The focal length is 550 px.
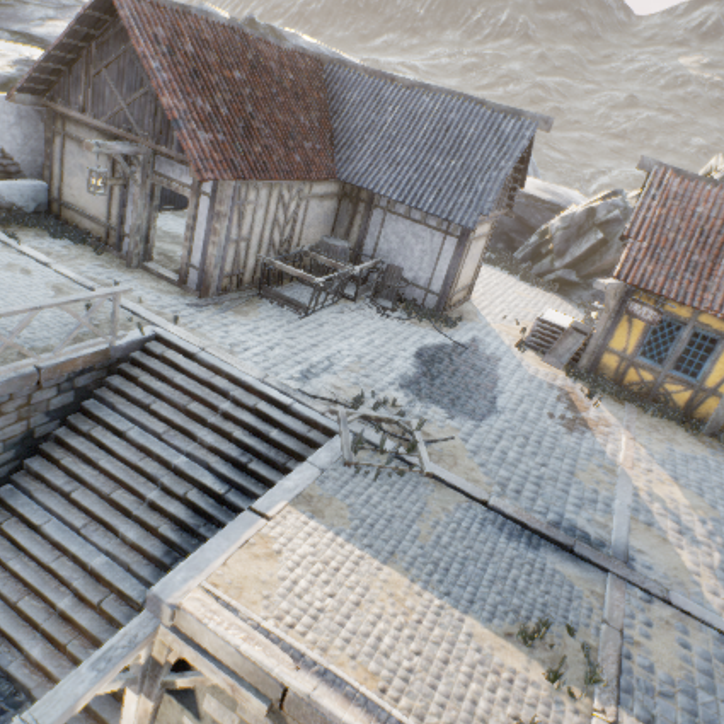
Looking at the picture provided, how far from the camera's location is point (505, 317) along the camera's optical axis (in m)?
17.6

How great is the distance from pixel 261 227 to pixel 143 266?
9.94 feet

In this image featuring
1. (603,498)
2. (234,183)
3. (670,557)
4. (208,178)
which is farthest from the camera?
(234,183)

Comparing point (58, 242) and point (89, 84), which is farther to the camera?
point (58, 242)

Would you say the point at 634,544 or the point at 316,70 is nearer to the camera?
the point at 634,544

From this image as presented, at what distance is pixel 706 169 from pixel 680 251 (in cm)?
1103

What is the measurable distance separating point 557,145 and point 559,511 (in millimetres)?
59887

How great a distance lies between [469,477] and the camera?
9.51 m

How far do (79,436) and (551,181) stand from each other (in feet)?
163

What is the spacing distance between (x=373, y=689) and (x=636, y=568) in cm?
492

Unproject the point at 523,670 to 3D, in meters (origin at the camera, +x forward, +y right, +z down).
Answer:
(6.56, 1.90, 3.56)

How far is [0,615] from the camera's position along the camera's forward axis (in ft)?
28.3

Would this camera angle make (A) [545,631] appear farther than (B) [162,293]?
No

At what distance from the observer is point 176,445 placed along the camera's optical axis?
981 centimetres

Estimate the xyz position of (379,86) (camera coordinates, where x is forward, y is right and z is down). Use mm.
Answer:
(16142, 539, -8512)

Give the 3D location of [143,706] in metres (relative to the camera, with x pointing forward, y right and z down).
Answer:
(6.77, -2.52, 3.96)

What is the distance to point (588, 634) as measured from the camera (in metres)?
7.25

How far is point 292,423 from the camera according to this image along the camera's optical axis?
9863mm

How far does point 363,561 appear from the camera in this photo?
7372 millimetres

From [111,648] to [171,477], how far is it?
381 centimetres

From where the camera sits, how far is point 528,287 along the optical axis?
22152 millimetres

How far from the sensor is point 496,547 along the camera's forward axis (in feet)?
27.0

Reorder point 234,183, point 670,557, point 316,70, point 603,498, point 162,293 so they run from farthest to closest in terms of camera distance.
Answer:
point 316,70 > point 162,293 > point 234,183 > point 603,498 > point 670,557
